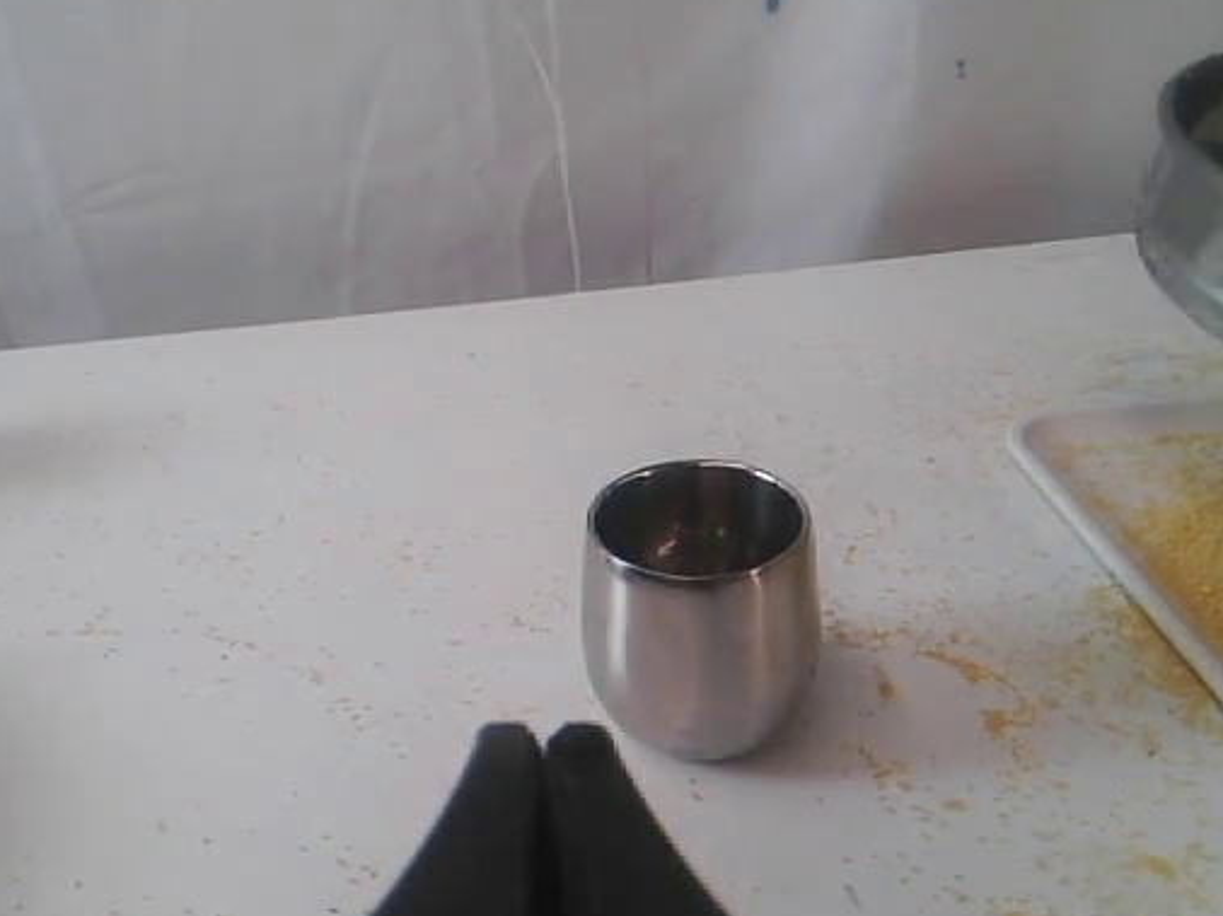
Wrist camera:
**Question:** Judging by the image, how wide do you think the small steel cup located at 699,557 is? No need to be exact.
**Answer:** 7 cm

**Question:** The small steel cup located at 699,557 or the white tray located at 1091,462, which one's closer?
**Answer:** the small steel cup

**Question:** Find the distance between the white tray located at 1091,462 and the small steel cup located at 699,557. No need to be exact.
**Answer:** 22 cm

